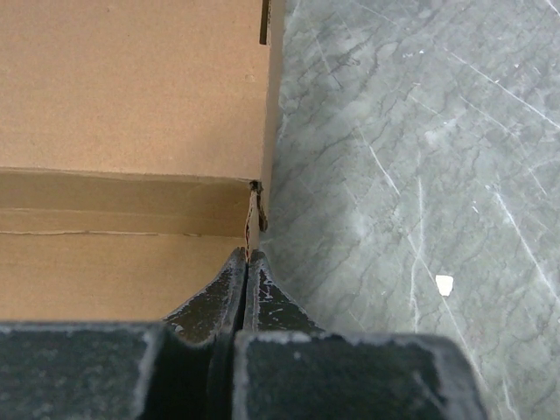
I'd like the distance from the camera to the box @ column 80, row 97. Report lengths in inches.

5.6 in

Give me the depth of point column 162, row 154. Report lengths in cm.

13.3 cm

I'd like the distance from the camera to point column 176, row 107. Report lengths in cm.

14.0 cm

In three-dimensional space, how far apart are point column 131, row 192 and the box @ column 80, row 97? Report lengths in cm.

4.2 cm

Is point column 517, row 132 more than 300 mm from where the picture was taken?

no

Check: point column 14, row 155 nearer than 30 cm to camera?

yes

